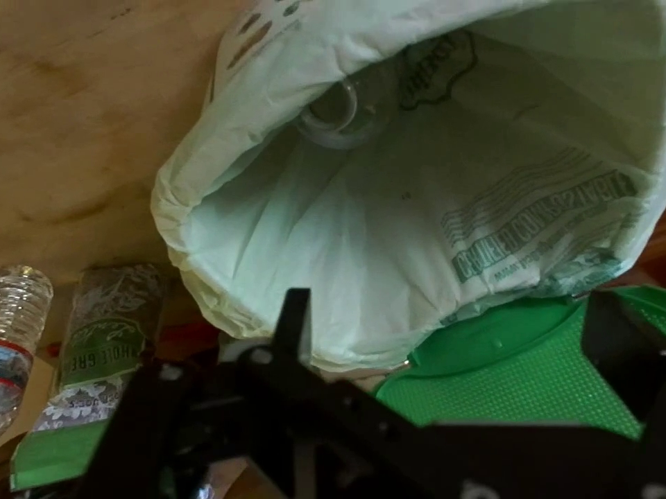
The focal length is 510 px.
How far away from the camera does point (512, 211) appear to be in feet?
1.04

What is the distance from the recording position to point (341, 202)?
37.2 cm

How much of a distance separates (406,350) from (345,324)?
0.04 m

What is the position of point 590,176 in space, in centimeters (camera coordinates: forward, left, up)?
(29.1, -14.9, 4.2)

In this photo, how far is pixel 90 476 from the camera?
82 millimetres

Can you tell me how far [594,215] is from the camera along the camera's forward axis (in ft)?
0.97

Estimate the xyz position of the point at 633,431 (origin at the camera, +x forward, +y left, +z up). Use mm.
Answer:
(270, -162, -98)

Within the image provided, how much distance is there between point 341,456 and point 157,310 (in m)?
0.48

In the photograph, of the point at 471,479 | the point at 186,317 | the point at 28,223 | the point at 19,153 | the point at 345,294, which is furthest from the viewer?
the point at 186,317

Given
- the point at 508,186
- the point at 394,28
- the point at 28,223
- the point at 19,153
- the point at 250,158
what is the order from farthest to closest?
the point at 28,223, the point at 19,153, the point at 508,186, the point at 250,158, the point at 394,28

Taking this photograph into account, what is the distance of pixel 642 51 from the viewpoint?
9.41 inches

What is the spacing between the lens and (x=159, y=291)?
545 millimetres

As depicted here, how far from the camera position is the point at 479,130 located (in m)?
0.34

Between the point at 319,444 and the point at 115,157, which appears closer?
the point at 319,444

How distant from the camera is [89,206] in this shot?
494 mm

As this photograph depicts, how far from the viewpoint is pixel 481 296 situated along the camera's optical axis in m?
0.32

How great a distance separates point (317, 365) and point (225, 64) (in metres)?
0.20

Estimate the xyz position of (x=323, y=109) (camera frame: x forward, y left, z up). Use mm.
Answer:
(251, 4, 69)

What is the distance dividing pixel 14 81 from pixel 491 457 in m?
0.45

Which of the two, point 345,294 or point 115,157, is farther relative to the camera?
point 115,157

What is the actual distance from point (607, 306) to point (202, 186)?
0.589 ft

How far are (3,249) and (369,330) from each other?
1.290 feet

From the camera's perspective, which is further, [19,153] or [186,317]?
[186,317]
